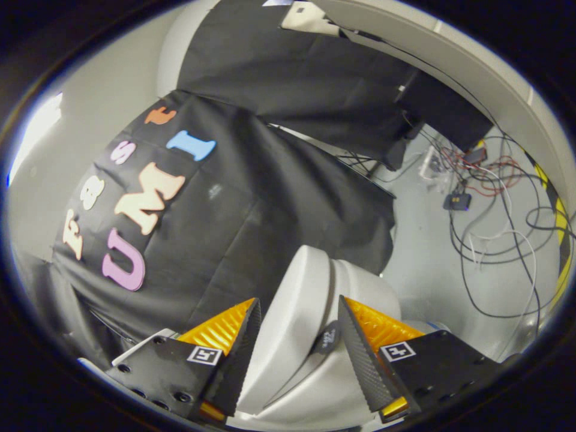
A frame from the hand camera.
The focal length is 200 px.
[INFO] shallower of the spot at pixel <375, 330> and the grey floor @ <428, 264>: The spot at pixel <375, 330>.
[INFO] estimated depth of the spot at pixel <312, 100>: 32.8 inches.
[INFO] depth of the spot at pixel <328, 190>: 34.4 inches.
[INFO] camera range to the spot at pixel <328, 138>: 39.1 inches.
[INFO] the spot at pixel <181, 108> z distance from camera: 35.6 inches.
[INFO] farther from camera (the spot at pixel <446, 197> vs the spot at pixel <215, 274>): The spot at pixel <215, 274>.
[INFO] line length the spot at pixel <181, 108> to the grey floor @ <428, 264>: 59.8 inches.
